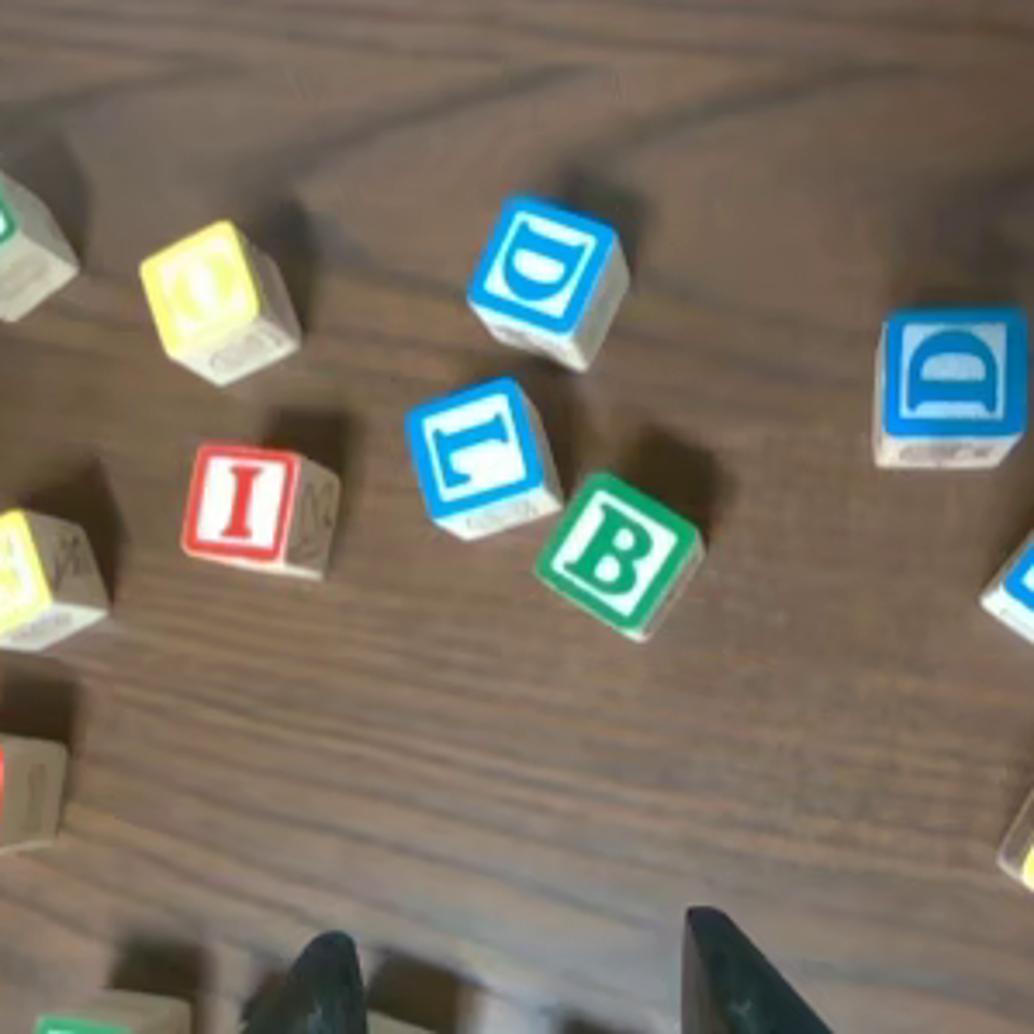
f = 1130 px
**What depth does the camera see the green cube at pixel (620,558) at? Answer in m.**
0.269m.

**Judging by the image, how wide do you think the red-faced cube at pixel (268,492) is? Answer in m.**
0.038m.

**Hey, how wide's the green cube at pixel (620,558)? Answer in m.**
0.032m.

